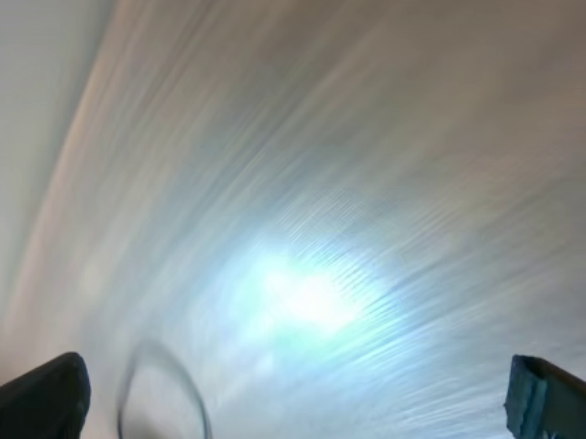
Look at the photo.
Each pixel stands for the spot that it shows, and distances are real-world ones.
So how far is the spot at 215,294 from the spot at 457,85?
approx. 10.9 inches
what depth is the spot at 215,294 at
approx. 16.2 inches
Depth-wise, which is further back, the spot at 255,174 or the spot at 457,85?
the spot at 255,174
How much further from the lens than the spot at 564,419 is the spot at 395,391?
approx. 8.8 inches
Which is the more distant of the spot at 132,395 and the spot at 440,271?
the spot at 132,395
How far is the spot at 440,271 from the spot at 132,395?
approx. 17.5 inches
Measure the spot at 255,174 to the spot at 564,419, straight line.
approx. 11.8 inches
